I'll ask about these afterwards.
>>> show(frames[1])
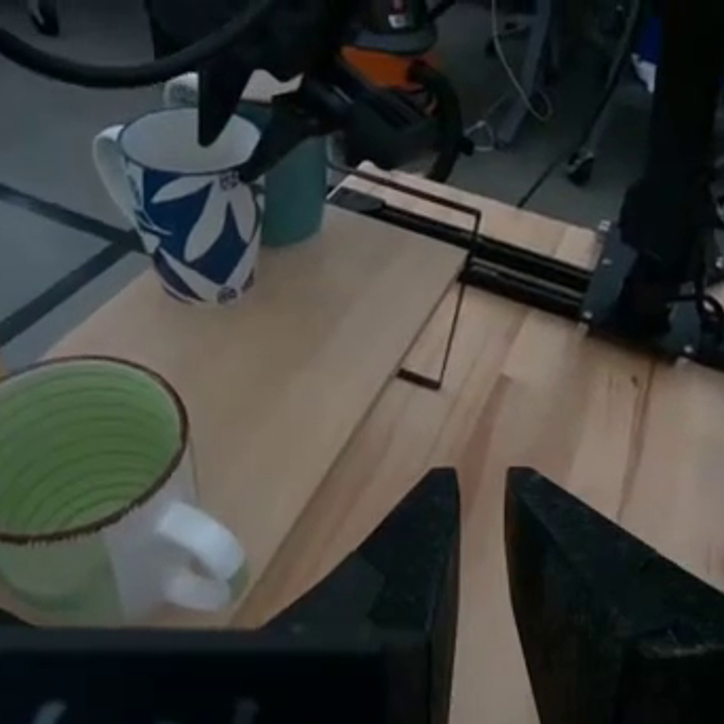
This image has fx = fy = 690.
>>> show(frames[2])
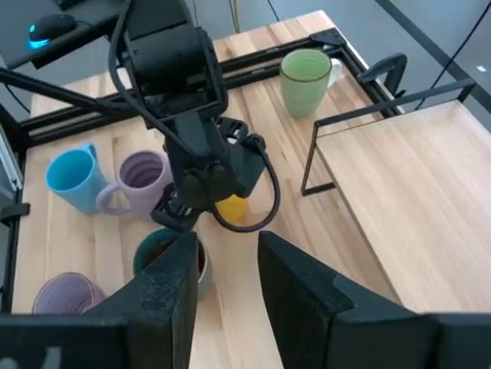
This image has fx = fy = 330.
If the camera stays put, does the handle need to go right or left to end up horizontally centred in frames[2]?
Right

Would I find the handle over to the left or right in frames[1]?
Left

